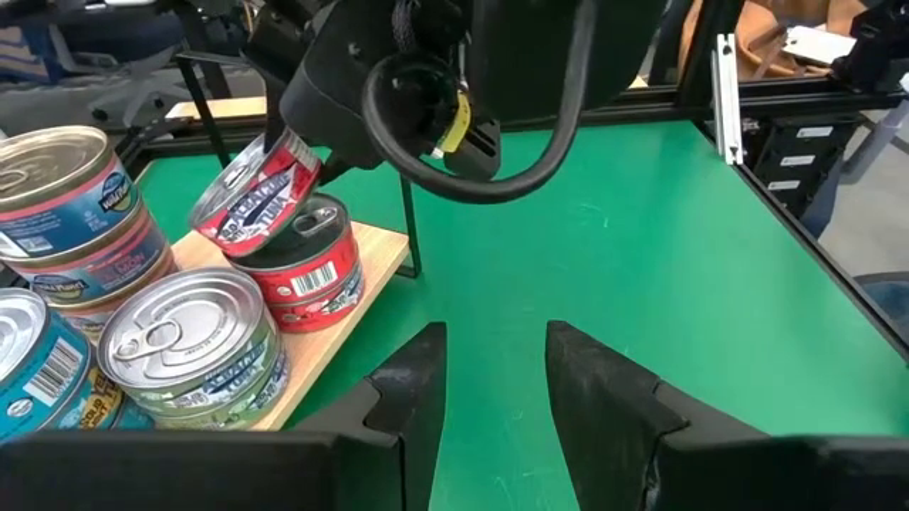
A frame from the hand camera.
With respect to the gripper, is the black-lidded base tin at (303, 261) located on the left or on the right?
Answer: left
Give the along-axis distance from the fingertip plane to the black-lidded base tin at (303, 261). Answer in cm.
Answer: 16.9
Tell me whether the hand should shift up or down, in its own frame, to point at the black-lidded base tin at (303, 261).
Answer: down
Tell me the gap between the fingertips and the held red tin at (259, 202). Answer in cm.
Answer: 19.9
